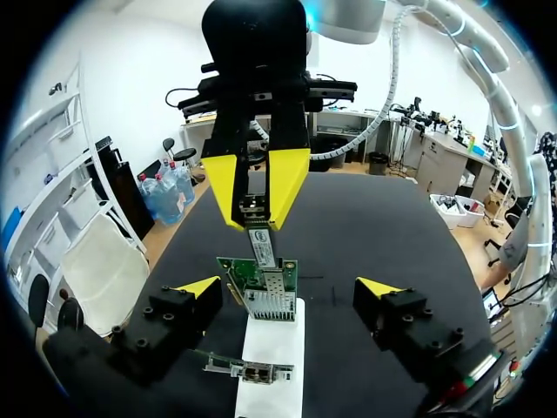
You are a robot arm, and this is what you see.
Input: distance camera the optical module @ (260,244)
Output: The optical module @ (260,244) sits 106 mm from the camera.
Input: Distance between the network port @ (274,280) and the spot at (256,243) please
Output: Going straight from the network port @ (274,280) to the spot at (256,243) covers 59 mm.
Input: Estimate the camera's range to the network port @ (274,280).
Output: The distance between the lens and the network port @ (274,280) is 148 mm.
